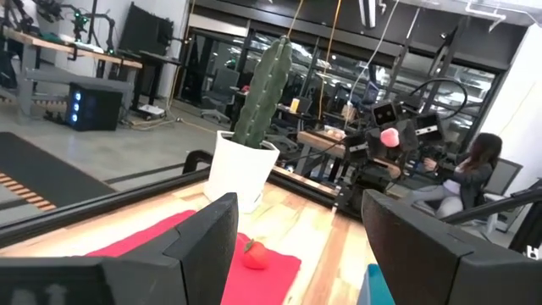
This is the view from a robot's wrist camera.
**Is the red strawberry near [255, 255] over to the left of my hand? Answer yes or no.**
yes

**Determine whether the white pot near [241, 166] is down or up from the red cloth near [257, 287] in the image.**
up

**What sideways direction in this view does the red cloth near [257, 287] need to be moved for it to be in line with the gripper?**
right

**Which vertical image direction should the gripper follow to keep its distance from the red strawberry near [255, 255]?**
up

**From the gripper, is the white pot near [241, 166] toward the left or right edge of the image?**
left

